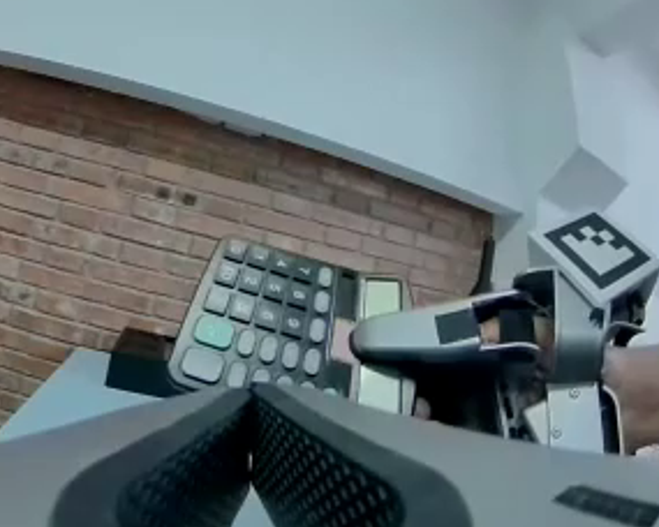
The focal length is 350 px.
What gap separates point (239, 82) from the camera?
0.737m

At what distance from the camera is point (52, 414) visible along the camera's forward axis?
40.7 centimetres

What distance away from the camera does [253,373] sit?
0.639 ft

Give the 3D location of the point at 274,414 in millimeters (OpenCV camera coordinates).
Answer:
(-15, 44, 99)

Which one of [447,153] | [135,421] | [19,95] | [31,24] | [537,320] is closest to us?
[135,421]

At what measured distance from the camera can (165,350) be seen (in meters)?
0.691

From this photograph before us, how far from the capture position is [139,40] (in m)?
0.627

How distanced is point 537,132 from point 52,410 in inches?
58.77

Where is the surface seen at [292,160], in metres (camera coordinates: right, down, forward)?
(-0.098, -0.288, 0.945)

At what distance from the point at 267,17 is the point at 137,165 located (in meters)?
0.519

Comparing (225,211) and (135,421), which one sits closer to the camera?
(135,421)

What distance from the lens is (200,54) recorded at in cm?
69.1

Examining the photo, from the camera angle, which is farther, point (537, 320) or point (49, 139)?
point (49, 139)

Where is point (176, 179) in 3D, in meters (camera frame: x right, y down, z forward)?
(-0.384, -0.213, 0.808)

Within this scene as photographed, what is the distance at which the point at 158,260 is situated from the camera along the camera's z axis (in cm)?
79.6

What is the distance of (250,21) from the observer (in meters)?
0.741

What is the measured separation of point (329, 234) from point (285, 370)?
2.649ft

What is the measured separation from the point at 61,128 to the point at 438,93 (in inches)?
42.49

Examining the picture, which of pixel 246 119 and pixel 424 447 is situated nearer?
pixel 424 447

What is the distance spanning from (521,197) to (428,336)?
1159 millimetres

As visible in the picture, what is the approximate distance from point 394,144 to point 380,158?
0.205 feet

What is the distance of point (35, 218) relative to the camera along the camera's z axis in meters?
0.653

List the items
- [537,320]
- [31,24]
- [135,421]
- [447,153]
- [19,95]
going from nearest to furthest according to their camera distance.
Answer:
[135,421] < [537,320] < [31,24] < [19,95] < [447,153]
